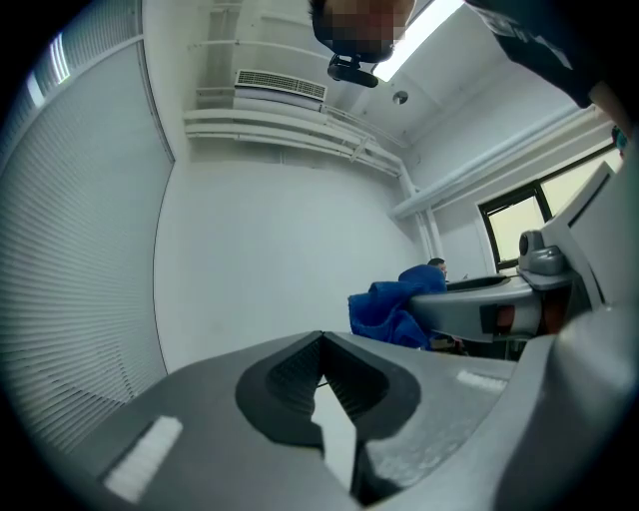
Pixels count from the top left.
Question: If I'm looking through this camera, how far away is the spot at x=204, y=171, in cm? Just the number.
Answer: 122.6

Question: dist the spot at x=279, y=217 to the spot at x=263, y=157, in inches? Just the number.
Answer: 32.8

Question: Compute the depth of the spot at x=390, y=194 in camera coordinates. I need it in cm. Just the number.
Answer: 222.6

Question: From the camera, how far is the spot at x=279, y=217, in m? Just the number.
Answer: 1.428

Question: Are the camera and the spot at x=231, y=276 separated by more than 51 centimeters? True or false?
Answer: True

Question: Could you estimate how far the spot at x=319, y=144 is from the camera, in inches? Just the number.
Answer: 58.9

